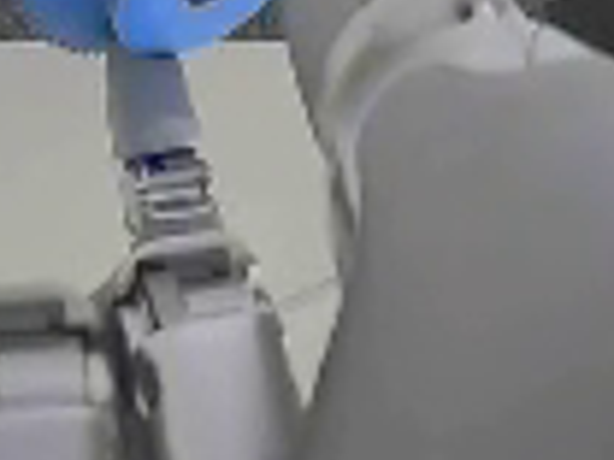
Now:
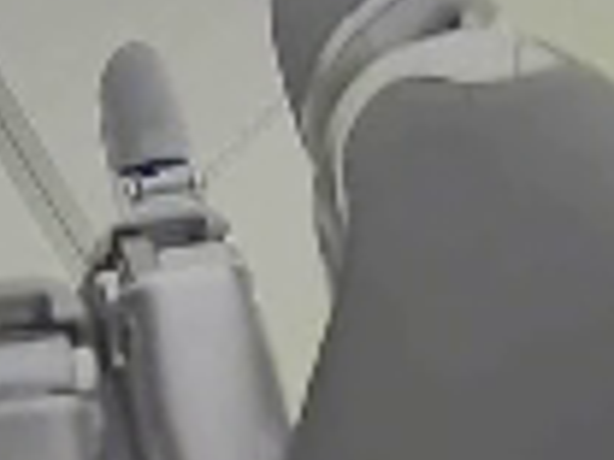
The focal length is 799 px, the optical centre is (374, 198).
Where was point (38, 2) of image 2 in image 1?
out of view
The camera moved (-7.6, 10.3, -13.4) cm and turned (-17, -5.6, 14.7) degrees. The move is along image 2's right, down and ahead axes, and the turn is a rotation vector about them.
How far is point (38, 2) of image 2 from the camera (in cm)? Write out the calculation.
In image 1: out of view, so can't triangulate
Depth ~ 101.4 cm
